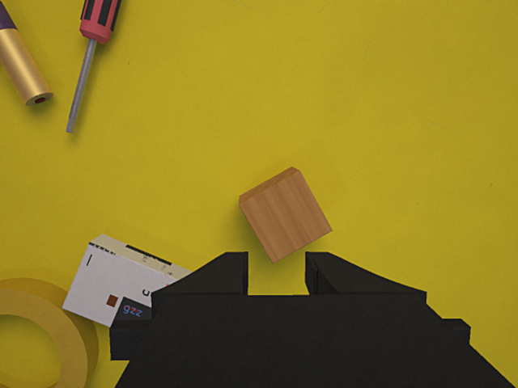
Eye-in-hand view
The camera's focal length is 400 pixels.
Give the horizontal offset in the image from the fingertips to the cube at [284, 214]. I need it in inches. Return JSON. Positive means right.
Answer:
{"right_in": 0.4}
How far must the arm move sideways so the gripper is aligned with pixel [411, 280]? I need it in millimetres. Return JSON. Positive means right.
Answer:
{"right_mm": 119}
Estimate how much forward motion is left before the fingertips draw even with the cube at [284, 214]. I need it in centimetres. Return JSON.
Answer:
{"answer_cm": 9.8}
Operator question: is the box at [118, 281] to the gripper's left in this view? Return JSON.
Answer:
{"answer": true}
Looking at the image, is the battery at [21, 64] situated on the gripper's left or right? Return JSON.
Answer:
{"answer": "left"}
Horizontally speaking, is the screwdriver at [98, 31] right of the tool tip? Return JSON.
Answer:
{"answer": false}
